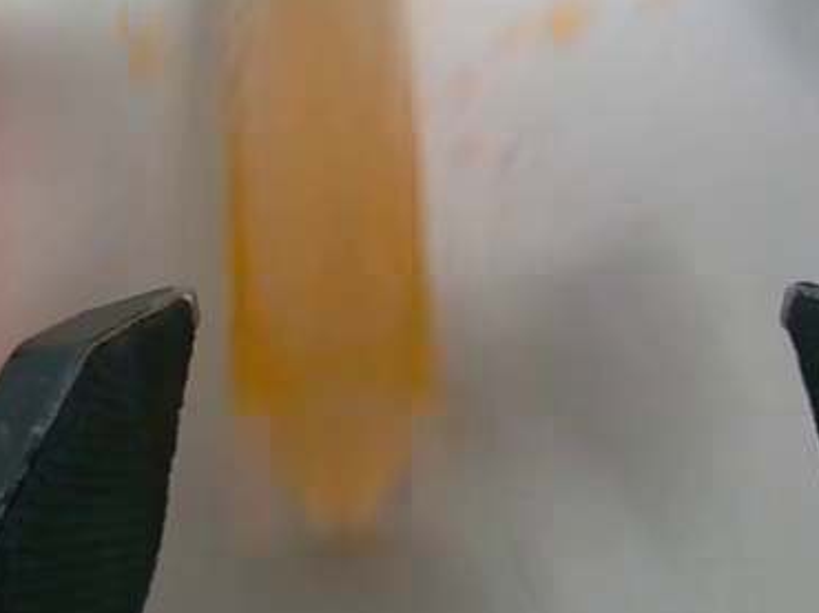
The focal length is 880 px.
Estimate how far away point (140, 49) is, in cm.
15.1
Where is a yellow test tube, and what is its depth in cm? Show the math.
Location: (324, 217)
Endpoints: (224, 141), (416, 134)
Size in pixels = √((416 - 224)² + (141 - 134)²) = 192 px
Actual size ≈ 3.1 cm
Distance from the camera = focal length · actual size / size in pixels = 880 · 3.1 / 192 = 14.2 cm
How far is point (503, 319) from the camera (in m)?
0.13
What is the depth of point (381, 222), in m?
0.13
